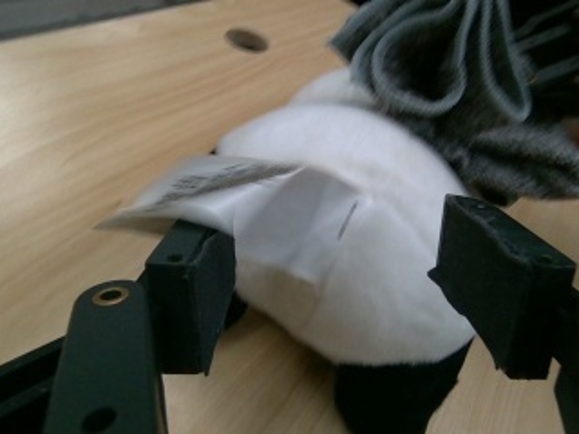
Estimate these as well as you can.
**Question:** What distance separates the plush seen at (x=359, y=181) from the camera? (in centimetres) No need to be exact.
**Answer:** 16 cm, roughly.

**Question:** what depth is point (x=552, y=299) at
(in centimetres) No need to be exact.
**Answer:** Its depth is about 7 cm.

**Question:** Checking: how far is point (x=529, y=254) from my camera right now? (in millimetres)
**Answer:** About 73 mm from the camera.

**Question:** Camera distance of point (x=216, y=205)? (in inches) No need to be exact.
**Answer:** I'd estimate 4 in.

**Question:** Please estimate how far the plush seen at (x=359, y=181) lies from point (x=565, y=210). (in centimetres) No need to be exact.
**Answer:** Somewhere around 35 cm.

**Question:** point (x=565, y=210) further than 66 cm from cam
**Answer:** No.

